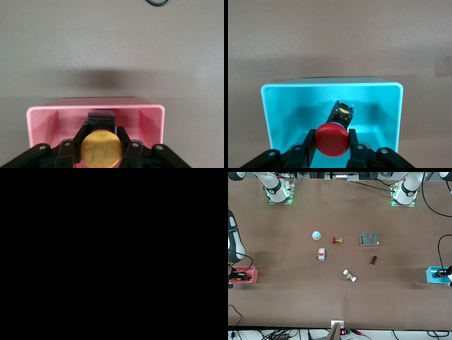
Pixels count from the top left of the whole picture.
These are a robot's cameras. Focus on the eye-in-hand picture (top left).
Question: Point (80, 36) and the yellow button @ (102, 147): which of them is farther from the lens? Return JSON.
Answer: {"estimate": "point (80, 36)"}

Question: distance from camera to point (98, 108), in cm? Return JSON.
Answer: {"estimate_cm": 18.6}

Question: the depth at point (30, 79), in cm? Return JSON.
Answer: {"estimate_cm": 20.2}

